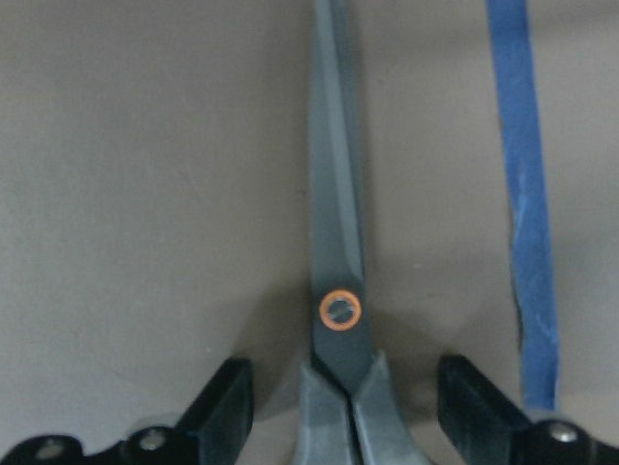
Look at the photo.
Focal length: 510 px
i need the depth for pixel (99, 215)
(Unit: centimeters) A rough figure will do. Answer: ~14 cm
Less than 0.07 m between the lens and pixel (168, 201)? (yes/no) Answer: no
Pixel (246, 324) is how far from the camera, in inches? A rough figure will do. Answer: ~6 in
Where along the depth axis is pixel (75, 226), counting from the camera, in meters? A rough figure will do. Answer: ~0.14 m
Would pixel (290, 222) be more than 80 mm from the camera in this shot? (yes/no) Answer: yes
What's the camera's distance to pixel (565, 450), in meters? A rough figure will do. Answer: ~0.10 m
